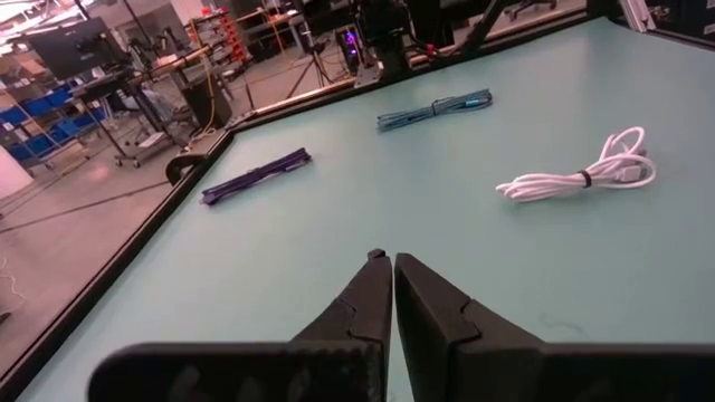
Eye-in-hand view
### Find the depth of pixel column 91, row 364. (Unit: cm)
32.0

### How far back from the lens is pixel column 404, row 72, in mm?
739

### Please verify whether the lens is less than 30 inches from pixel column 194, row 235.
yes

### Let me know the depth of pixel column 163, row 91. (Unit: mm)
4052

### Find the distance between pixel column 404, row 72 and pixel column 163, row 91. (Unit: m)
4.168

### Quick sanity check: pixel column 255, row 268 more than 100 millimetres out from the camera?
yes

